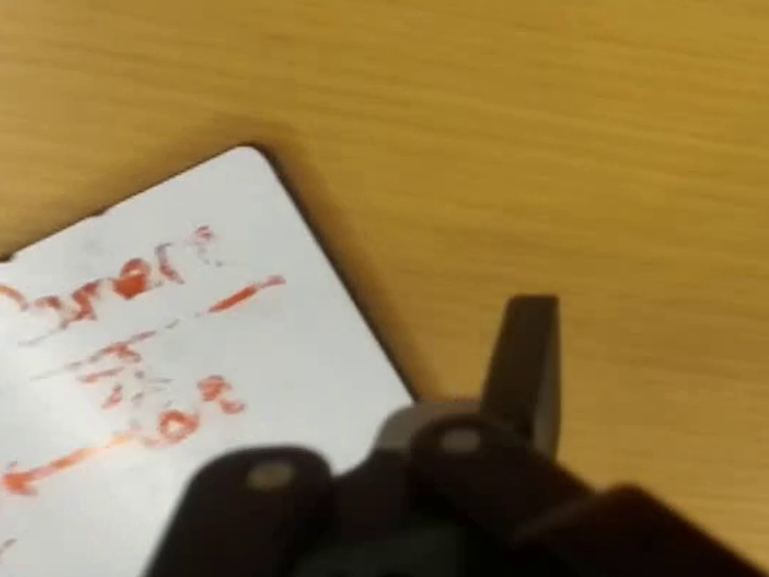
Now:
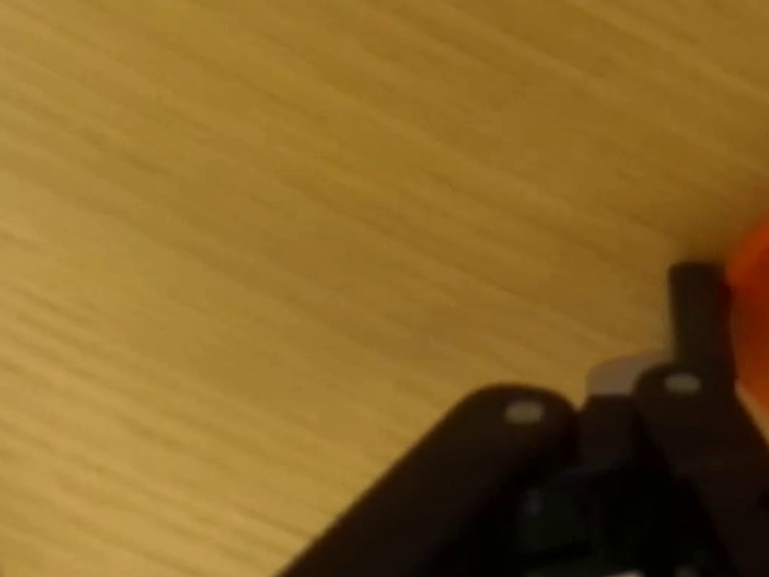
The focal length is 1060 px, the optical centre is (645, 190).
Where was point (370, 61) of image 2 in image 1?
[707, 226]
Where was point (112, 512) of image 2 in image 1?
hidden
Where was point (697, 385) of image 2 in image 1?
on the gripper
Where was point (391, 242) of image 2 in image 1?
[743, 317]
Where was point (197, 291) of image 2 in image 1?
[644, 379]
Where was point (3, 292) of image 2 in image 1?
hidden
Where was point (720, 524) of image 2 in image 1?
on the gripper
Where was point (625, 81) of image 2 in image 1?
out of view
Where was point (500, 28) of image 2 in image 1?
out of view
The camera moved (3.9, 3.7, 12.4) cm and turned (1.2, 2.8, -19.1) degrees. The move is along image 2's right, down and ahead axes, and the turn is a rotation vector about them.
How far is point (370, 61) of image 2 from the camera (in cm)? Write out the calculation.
In image 1: (707, 226)
Lens distortion: small
Without the rotation = (707, 226) rotated by (-1.2, -2.8, 19.1) degrees = (637, 258)
Parallax in x = 637 - 370 = 267 px
Pixels from centre = 637 - 645 = -8 px
Depth = (focal length * move right - pixels from centre * move ahead) / parallax = (1060 * 3.9 - (-8) * 12.4) / 267 = (4134 - (-99.2)) / 267 = 4233.2 / 267 = 15.9 cm
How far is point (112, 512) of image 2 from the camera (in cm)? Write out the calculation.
In image 1: hidden, so can't triangulate
Estimated depth ≈ 18.1 cm
